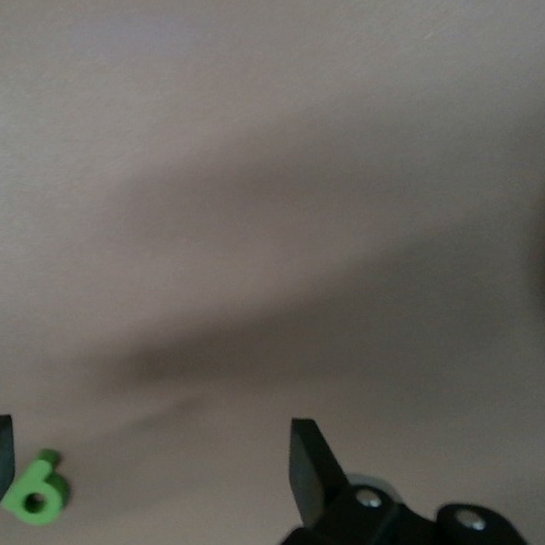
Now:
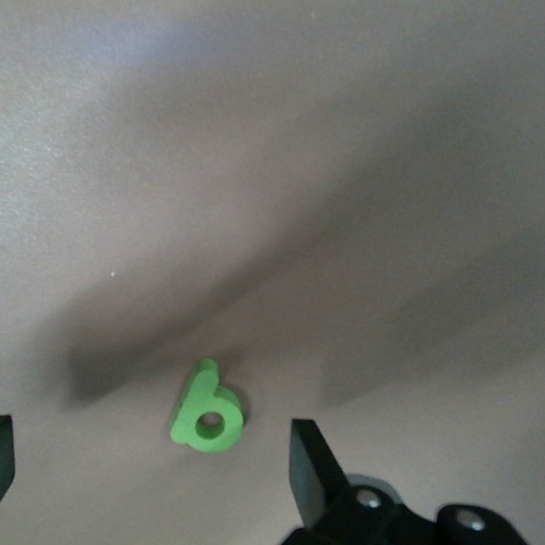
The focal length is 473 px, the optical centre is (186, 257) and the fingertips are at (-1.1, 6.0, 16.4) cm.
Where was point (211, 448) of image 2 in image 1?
[30, 520]
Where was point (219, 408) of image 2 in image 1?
[45, 491]
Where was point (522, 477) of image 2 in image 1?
out of view
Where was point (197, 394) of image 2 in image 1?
[30, 477]
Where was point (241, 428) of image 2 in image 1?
[59, 511]
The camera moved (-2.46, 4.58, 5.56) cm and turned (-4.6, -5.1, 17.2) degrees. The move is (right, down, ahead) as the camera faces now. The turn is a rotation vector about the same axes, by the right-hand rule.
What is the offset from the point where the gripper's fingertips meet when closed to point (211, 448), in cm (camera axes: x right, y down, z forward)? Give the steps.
Same point in image 1: (30, 520)
Lens distortion: small
With the camera's turn undone = (30, 520) rotated by (4.6, 5.1, -17.2) degrees = (154, 495)
Parallax in x = 154 - 211 = -57 px
Pixels from centre = 154 - 186 = -32 px
Depth = (focal length · move right - pixels from centre · move ahead) / parallax = (473 · (-2.46) - (-32) · 5.56) / (-57) = (-1163.58 - (-177.92)) / (-57) = -985.66 / (-57) = 17.3 cm
Right of the camera = (x - centre x) · depth / focal length = (211 - 186) · 17.3 / 473 = 0.9 cm
Down from the camera = (y - centre y) · depth / focal length = (448 - 257) · 17.3 / 473 = 7.0 cm
Offset = (right, down, depth) - fingertips = (0.9, 7.0, 17.3) - (-1.1, 6.0, 16.4) = (2.0, 1.0, 0.9) cm
Between the fingers? maybe
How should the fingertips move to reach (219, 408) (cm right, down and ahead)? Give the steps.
Same point in image 1: (45, 491)
Lens distortion: small
With the camera's turn undone = (45, 491) rotated by (4.6, 5.1, -17.2) degrees = (159, 466)
Parallax in x = 159 - 219 = -60 px
Pixels from centre = 159 - 186 = -27 px
Depth = (focal length · move right - pixels from centre · move ahead) / parallax = (473 · (-2.46) - (-27) · 5.56) / (-60) = (-1163.58 - (-150.12)) / (-60) = -1013.46 / (-60) = 16.9 cm
Right of the camera = (x - centre x) · depth / focal length = (219 - 186) · 16.9 / 473 = 1.2 cm
Down from the camera = (y - centre y) · depth / focal length = (408 - 257) · 16.9 / 473 = 5.4 cm
Offset = (right, down, depth) - fingertips = (1.2, 5.4, 16.9) - (-1.1, 6.0, 16.4) = (2.3, -0.6, 0.5) cm
Between the fingers? maybe
